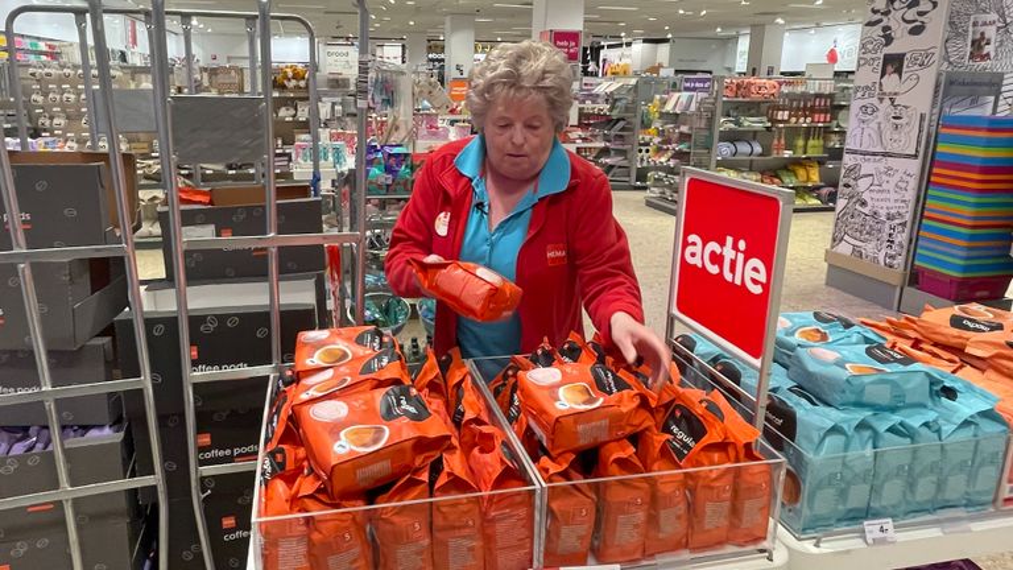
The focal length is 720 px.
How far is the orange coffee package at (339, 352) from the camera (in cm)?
151.0
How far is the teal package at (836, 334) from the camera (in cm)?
185.5
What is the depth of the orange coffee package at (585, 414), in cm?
121.7
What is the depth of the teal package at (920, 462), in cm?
148.1
